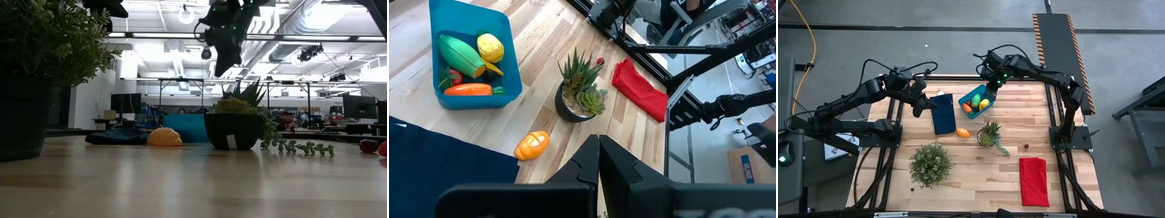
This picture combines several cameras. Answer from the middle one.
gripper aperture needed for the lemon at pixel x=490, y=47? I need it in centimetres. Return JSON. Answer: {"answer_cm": 4.4}
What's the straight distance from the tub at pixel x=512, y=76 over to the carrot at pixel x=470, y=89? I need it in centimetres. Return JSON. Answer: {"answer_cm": 7.5}
